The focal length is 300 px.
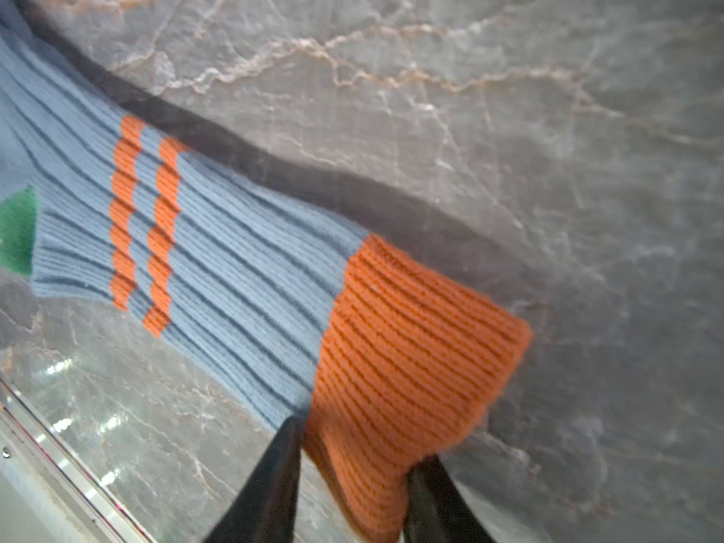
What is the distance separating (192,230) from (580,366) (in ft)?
0.384

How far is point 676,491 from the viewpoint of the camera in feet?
0.246

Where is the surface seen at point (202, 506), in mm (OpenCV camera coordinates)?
(-82, 112, 154)

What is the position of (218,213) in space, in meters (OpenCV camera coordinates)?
(-0.046, -0.018, 0.096)

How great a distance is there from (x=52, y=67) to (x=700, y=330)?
209 millimetres

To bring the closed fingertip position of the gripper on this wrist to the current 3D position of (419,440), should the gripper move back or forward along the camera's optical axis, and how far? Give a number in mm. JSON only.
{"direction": "back", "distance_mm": 18}

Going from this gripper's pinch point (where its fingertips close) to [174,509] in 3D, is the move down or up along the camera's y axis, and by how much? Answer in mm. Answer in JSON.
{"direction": "down", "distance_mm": 75}

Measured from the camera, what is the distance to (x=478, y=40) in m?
0.066

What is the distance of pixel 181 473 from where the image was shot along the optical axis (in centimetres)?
15.4

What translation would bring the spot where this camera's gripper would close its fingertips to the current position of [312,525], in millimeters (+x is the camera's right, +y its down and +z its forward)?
(-16, 48, 29)

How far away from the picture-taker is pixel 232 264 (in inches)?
3.83

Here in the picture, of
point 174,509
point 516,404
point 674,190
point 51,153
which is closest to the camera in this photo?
point 674,190

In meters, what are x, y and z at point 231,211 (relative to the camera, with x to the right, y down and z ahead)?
(-0.041, -0.018, 0.094)

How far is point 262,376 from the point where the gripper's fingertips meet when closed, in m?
0.033

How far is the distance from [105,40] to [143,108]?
1.06 inches

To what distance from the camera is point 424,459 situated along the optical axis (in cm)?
7.7

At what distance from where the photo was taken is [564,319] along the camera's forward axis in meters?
0.074

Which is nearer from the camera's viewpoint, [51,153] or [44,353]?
[51,153]

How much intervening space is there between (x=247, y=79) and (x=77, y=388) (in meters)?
0.203

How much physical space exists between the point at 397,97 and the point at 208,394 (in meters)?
0.130

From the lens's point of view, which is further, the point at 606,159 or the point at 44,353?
the point at 44,353

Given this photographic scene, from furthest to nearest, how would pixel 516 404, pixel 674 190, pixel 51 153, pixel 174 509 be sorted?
pixel 174 509
pixel 51 153
pixel 516 404
pixel 674 190

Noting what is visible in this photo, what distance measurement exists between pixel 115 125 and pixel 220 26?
5.2 cm

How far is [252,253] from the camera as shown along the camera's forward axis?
0.094 meters

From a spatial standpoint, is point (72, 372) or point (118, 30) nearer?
point (118, 30)

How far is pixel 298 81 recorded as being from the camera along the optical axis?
0.271 ft

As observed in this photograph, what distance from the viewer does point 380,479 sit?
0.268ft
